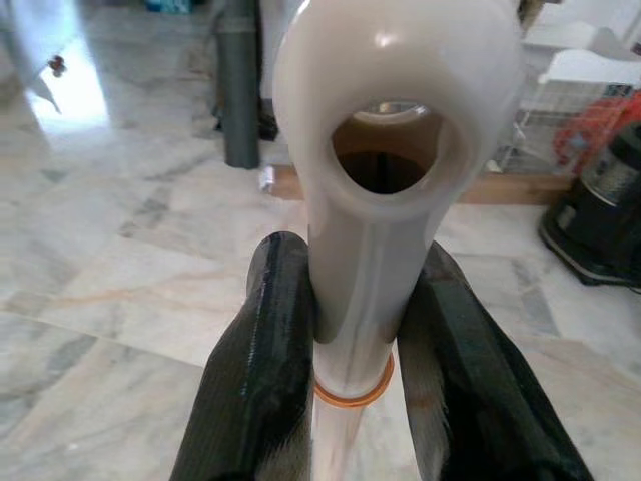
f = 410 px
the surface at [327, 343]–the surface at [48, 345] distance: 104.1cm
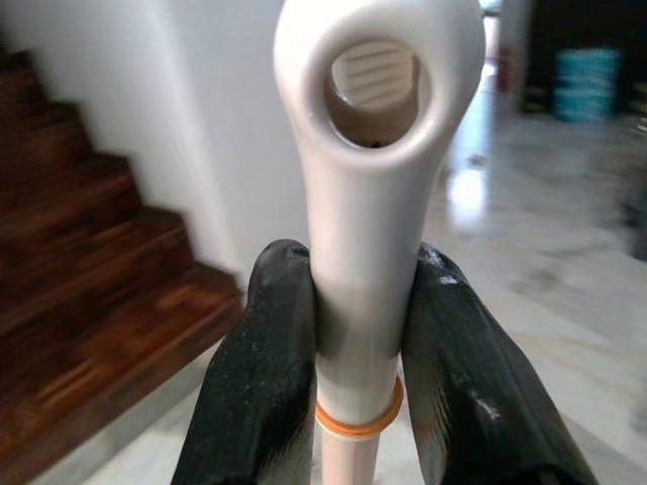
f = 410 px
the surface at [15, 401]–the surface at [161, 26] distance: 88.5cm
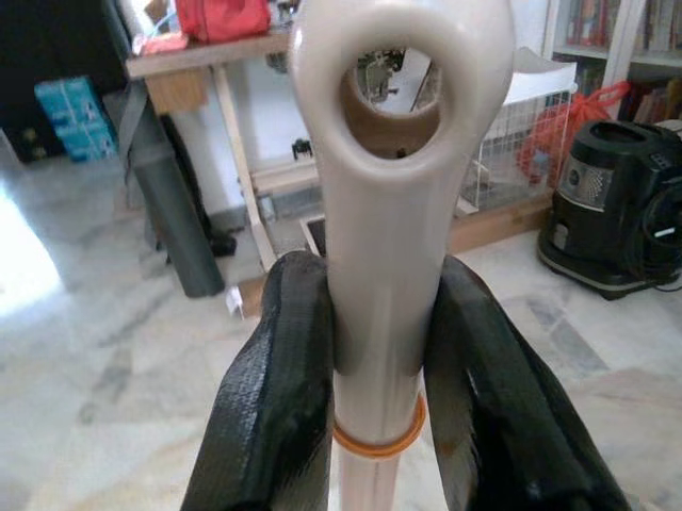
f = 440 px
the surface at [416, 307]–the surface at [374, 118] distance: 3.3cm
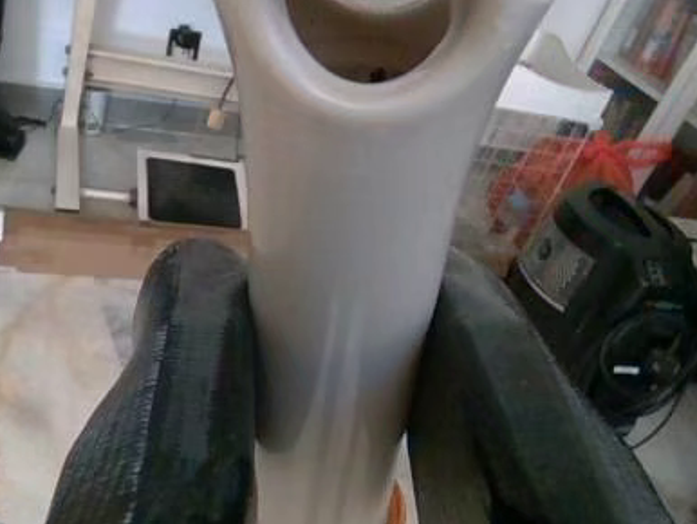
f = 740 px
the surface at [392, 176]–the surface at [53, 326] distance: 123.8cm
